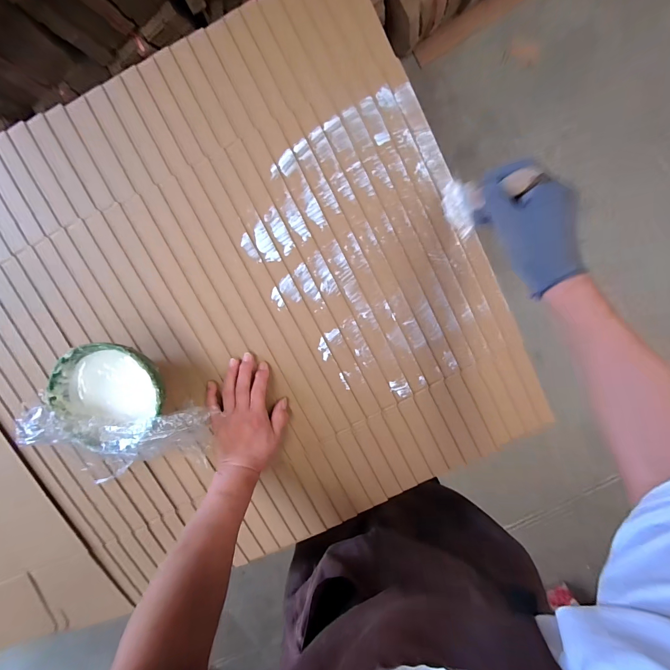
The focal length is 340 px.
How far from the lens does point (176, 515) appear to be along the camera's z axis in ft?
1.621

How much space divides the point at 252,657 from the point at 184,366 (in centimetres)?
149.7

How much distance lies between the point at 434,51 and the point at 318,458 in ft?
4.319

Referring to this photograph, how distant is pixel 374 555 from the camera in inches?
18.10

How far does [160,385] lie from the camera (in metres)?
0.409

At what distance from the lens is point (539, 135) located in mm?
1191

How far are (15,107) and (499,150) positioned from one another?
138.2cm

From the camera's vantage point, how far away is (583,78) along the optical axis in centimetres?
115.7

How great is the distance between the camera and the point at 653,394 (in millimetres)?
282

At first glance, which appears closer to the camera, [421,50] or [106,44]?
[106,44]

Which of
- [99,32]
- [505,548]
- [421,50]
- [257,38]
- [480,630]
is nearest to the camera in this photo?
[480,630]

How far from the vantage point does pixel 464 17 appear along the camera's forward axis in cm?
112.3

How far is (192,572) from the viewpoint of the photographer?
1.063 feet

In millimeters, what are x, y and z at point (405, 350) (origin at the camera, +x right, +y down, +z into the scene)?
(102, 24, 490)

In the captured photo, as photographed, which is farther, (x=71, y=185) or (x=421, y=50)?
(x=421, y=50)

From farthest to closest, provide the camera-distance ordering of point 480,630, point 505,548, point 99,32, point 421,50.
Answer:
1. point 421,50
2. point 99,32
3. point 505,548
4. point 480,630

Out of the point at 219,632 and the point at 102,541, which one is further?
the point at 219,632

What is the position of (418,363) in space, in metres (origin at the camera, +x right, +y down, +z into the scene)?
(0.122, 0.045, 0.493)

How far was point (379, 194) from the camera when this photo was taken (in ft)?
1.541

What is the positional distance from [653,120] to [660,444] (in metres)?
1.835

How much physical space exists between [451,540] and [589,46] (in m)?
1.482

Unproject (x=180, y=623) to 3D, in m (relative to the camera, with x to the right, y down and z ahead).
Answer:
(-0.144, 0.270, 0.294)

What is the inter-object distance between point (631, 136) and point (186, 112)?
5.991 feet
